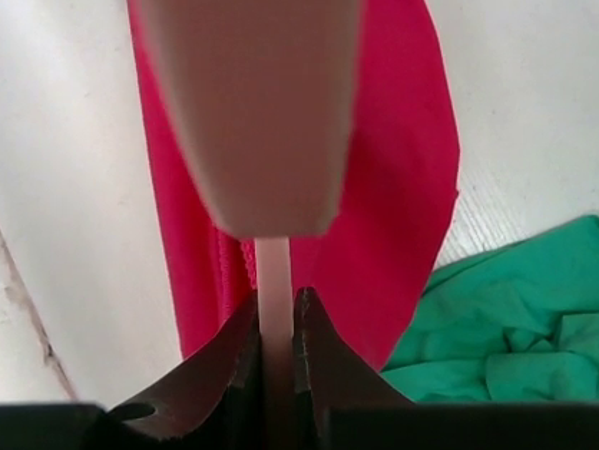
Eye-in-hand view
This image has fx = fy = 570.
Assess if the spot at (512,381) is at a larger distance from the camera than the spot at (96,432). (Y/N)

Y

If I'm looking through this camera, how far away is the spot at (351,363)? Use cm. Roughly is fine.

9 cm

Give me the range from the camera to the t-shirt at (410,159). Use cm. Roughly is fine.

39 cm

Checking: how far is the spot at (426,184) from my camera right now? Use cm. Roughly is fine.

40 cm

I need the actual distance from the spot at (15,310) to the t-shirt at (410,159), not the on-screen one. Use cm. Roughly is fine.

31 cm

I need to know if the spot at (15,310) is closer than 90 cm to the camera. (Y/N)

Y

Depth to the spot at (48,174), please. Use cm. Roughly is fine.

43 cm

